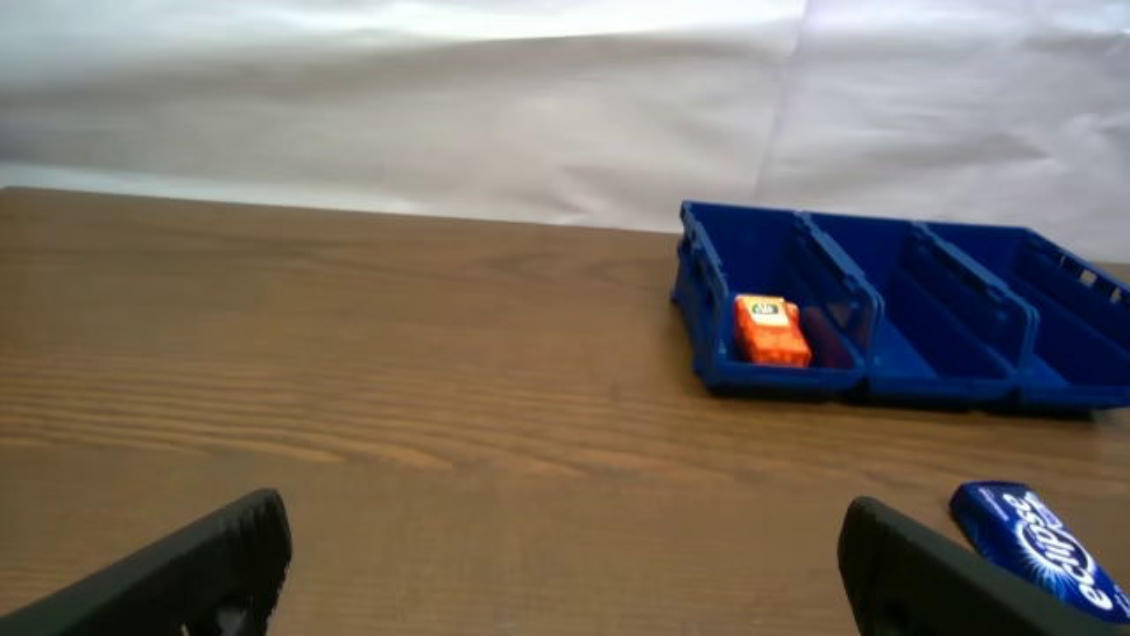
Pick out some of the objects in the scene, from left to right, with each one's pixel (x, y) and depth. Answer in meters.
- blue plastic bin: [724, 251]; 0.489 m
- orange snack package: [767, 329]; 0.381 m
- blue plastic bin: [950, 331]; 0.416 m
- blue snack package: [1009, 525]; 0.281 m
- blue plastic bin: [1081, 355]; 0.412 m

